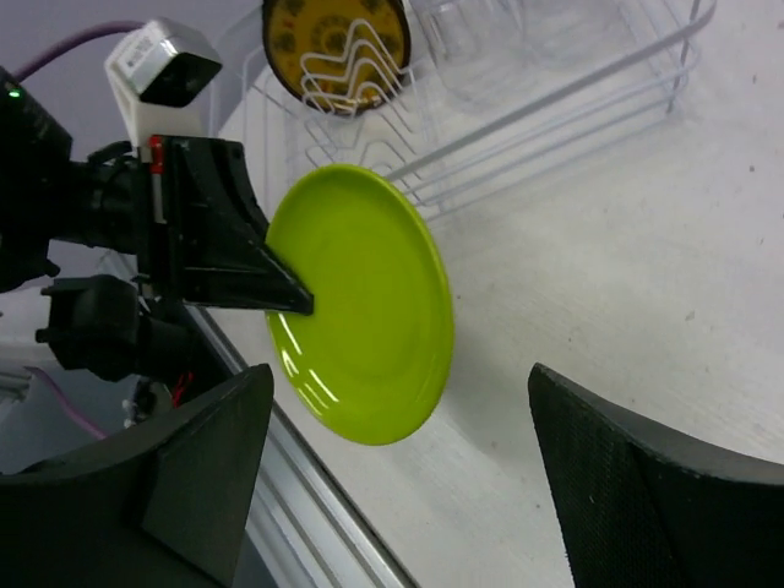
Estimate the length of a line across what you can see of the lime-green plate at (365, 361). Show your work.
Real span ≈ 14.5 cm
Edges: (360, 168), (360, 442)
Span in pixels = 442 − 168 = 274 px
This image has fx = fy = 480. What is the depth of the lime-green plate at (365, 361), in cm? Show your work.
Depth = focal length × real span / span in pixels = 480 × 14.5 / 274 = 25.4 cm
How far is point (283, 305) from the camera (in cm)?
29.2
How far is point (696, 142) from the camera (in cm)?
34.8
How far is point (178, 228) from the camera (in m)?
0.28
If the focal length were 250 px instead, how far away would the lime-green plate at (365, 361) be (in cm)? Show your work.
Depth = focal length × real span / span in pixels = 250 × 14.5 / 274 = 13.2 cm
